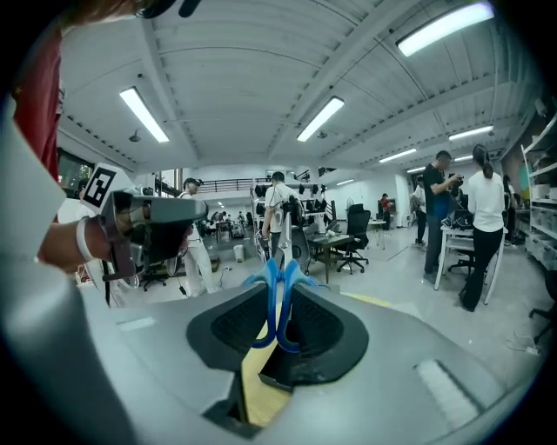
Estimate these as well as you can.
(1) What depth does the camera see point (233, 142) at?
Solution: ~2669 mm.
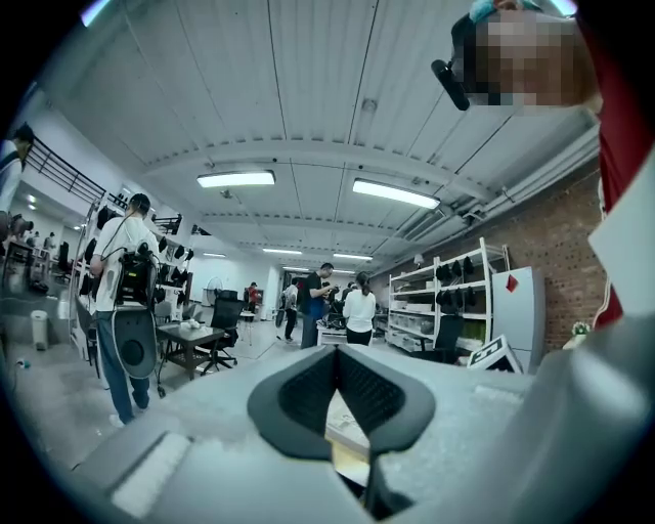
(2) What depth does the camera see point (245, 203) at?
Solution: ~2747 mm.
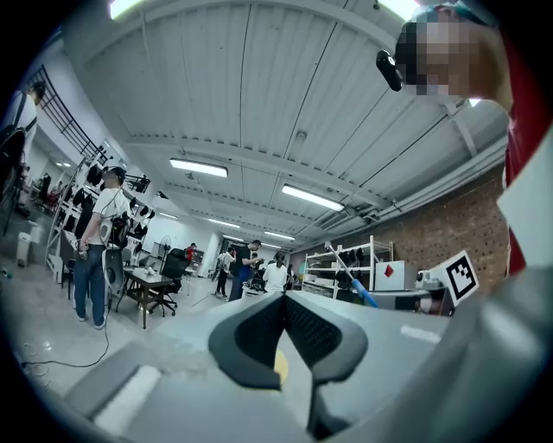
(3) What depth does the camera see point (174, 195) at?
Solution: ~3720 mm.
